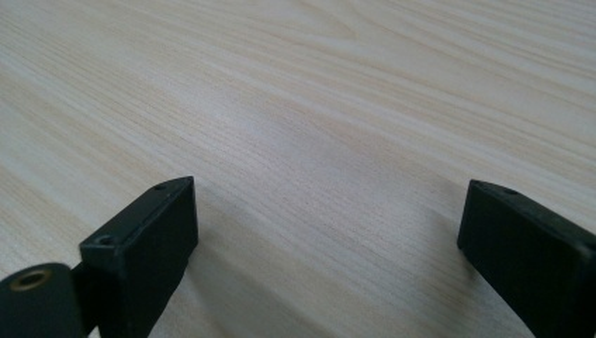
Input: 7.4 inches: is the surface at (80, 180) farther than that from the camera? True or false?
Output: false
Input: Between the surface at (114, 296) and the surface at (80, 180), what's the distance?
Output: Approximately 3.1 inches.
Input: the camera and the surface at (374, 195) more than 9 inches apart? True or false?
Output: false
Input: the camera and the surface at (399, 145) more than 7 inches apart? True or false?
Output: false
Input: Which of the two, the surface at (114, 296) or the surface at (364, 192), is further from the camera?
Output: The surface at (364, 192), I'd say.
